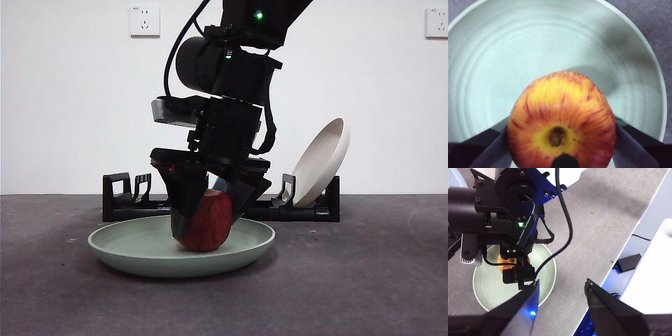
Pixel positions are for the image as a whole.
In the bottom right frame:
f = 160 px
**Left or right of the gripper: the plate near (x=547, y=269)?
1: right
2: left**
2

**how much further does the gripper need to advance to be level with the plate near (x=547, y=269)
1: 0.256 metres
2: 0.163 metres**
1

